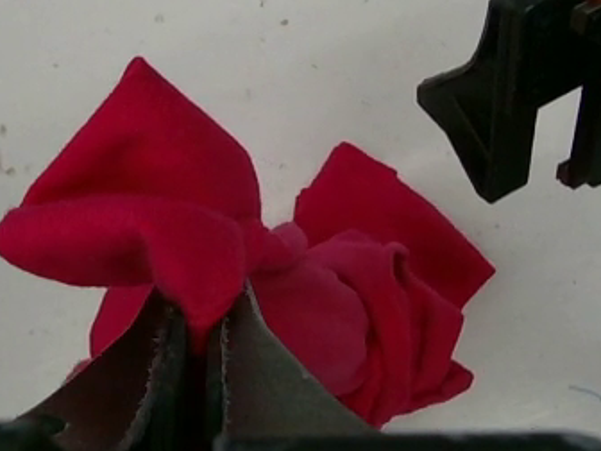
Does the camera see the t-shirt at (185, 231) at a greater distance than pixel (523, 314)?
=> no
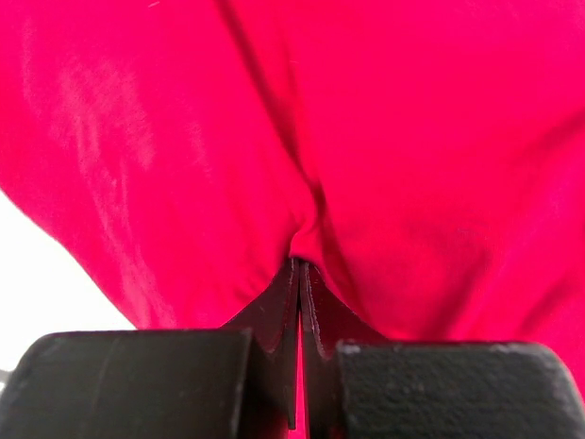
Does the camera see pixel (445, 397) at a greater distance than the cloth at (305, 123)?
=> no
